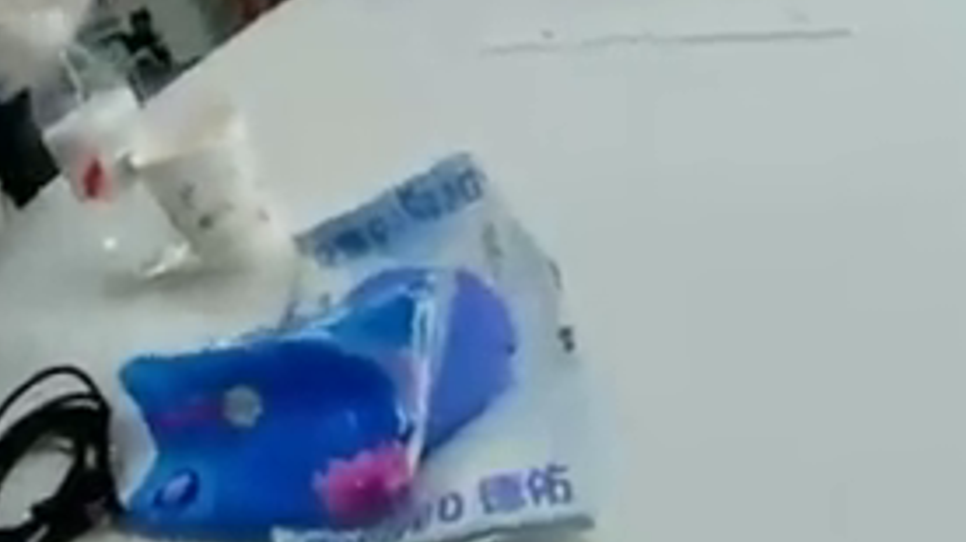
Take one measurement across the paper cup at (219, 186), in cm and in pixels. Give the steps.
Actual size ≈ 5.4 cm
Opposite edges: (163, 208), (255, 174)
Apparent size = sqrt((255 - 163)^2 + (208 - 174)^2) = 98 px
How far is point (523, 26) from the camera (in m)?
0.572
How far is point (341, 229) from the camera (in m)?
0.365
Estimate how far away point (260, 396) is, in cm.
28.0
